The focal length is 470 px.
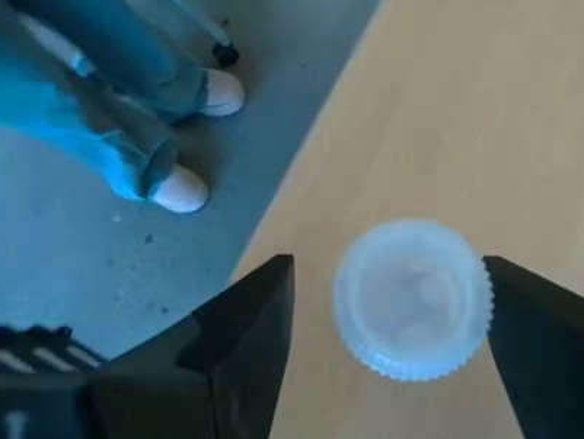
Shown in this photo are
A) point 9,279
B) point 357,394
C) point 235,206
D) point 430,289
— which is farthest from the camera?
point 9,279

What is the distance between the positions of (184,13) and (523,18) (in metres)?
1.28

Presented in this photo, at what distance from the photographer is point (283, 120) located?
3.823 feet

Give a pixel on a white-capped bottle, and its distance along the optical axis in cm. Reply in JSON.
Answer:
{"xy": [409, 299], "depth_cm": 9.2}

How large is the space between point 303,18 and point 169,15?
0.37 metres

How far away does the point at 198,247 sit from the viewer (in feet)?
3.73

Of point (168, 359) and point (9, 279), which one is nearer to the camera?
point (168, 359)

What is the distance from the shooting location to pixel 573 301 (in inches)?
2.99

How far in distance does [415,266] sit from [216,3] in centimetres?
136.6

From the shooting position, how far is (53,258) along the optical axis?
3.992 feet

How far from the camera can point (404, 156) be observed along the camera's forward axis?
0.507ft

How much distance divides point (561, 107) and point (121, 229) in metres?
1.16

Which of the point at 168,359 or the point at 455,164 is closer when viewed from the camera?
the point at 168,359

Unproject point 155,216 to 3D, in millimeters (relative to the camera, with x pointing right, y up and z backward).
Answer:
(-329, 9, -1178)

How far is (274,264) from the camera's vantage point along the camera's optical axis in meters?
0.10

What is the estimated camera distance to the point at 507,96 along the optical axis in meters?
0.15

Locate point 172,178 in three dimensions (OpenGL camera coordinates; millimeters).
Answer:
(-261, 92, -1066)

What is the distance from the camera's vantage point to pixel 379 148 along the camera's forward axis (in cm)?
15.7
